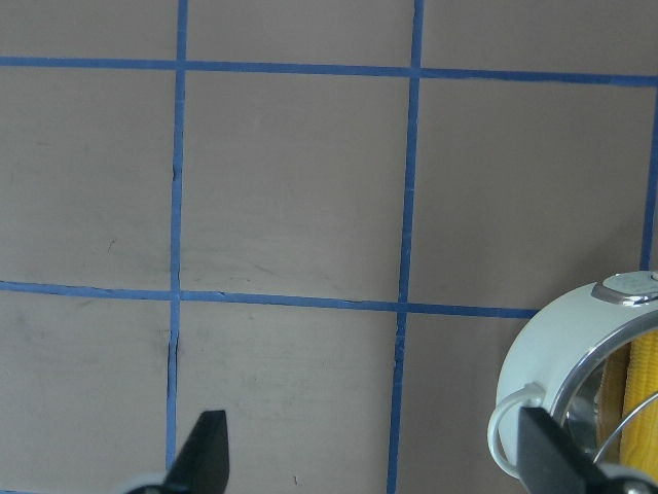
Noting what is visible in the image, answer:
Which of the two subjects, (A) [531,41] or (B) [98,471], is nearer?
(A) [531,41]

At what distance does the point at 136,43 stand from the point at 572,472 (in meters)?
0.528

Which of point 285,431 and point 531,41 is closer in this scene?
point 531,41

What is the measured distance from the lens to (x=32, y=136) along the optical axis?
50.1 centimetres

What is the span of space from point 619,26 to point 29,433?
752 millimetres

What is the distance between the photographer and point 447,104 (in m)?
0.478

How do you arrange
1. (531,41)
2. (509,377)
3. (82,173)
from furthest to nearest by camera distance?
1. (82,173)
2. (531,41)
3. (509,377)

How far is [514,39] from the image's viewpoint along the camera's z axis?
470 mm

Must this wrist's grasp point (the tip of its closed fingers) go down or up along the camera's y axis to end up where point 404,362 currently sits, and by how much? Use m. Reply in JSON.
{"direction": "down", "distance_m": 0.064}

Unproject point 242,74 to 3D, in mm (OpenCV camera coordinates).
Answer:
(-93, -175, 486)

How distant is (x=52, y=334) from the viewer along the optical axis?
0.515m

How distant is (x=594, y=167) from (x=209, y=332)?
1.411ft

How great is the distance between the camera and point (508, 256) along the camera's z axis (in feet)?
1.591

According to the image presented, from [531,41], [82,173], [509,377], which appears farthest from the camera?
[82,173]

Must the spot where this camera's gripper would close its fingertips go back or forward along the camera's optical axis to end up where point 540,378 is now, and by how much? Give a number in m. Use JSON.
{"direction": "forward", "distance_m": 0.224}

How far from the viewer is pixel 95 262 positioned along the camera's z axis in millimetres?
507

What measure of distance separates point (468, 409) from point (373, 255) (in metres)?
0.189

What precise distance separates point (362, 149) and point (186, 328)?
0.867 feet

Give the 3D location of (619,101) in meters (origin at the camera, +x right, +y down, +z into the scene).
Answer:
(0.283, -0.143, 0.469)

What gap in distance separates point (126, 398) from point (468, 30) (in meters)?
0.524

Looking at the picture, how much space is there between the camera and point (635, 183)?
0.474m

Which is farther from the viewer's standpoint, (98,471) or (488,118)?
(98,471)

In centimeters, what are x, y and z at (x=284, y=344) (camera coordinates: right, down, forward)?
(-5.2, 10.4, 50.3)

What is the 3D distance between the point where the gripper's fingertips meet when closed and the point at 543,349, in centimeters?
29.5

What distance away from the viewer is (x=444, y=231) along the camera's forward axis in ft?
1.597

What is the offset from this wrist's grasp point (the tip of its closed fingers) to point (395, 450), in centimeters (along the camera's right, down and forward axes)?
(5.4, 15.8, 34.4)

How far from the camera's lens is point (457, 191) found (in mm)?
483
